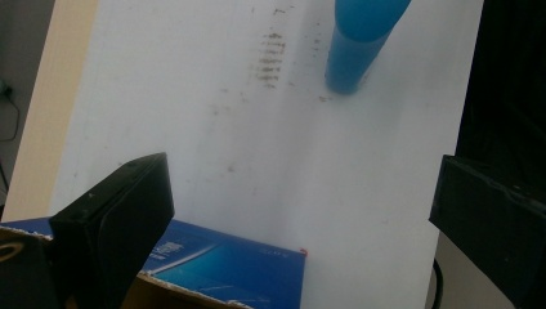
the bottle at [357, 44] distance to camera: 21cm
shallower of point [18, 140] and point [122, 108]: point [122, 108]
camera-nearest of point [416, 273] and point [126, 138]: point [416, 273]
